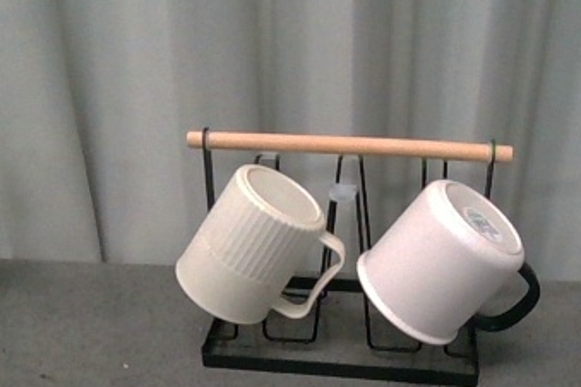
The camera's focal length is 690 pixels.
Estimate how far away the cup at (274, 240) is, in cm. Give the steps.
Actual size ≈ 11.4 cm
Endpoints: (223, 319), (306, 192)
Size in the image = √((306 − 223)² + (319 − 192)²) = 152 px
Distance from the camera = focal length × actual size ÷ size in the image = 690 × 11.4 ÷ 152 = 51.8 cm
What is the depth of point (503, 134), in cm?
63.2
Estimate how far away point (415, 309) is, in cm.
47.5
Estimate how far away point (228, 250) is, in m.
0.48
